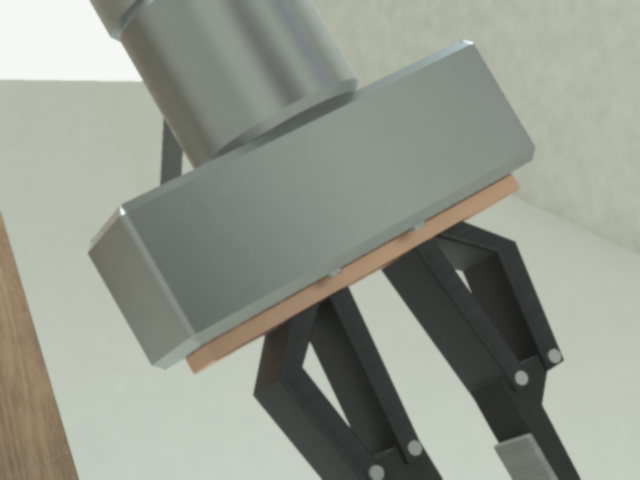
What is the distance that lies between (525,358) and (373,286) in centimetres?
341.6

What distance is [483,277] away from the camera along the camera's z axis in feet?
1.521

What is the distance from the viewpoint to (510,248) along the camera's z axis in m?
0.455

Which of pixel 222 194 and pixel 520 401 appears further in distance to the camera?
pixel 520 401

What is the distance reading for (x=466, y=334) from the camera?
44.5cm

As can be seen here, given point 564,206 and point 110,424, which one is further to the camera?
point 564,206

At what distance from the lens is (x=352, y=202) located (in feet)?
1.404

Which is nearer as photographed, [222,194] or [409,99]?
[222,194]

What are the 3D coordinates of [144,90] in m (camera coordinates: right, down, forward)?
(-0.717, -0.611, 5.741)

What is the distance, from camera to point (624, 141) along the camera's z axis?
4317 millimetres

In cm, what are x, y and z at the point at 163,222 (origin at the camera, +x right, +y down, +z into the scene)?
(-4.5, -0.5, 40.2)

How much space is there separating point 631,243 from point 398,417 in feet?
13.220

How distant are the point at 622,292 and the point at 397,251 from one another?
3.654m

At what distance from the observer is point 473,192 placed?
0.450 m

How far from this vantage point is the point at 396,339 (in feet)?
11.598

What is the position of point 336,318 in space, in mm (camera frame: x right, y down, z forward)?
(5, 24, 425)

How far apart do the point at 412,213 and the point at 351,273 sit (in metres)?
0.027

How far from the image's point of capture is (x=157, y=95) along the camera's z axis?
43.9 centimetres

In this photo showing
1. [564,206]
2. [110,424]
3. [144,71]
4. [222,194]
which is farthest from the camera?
[564,206]

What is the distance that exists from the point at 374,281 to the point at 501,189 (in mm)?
3448

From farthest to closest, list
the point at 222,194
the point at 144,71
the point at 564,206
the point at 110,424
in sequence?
the point at 564,206 > the point at 110,424 > the point at 144,71 > the point at 222,194

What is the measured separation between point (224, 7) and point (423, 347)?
3.112 metres

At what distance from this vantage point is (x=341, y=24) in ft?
18.260
